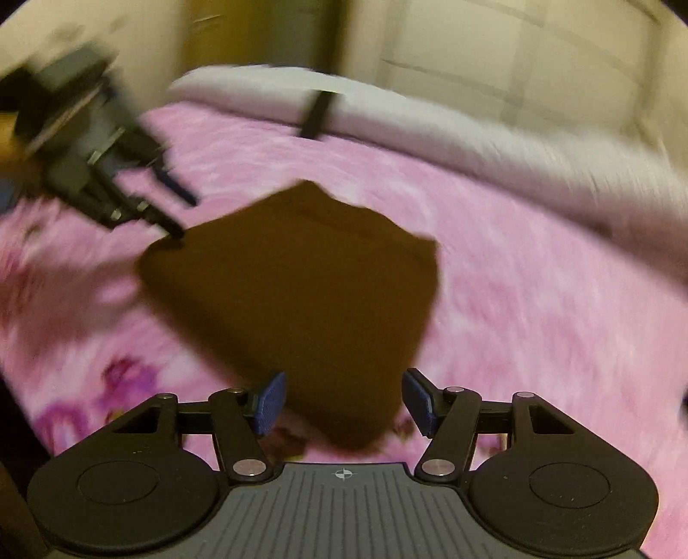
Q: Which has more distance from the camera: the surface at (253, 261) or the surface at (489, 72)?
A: surface at (489, 72)
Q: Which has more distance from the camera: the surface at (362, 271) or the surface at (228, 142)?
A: surface at (228, 142)
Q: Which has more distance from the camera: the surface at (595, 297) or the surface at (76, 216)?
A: surface at (595, 297)
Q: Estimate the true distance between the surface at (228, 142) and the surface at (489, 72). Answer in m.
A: 1.868
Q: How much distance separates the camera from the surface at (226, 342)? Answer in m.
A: 0.256
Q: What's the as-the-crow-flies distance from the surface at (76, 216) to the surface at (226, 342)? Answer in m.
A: 0.360
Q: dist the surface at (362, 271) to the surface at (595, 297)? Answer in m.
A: 0.429
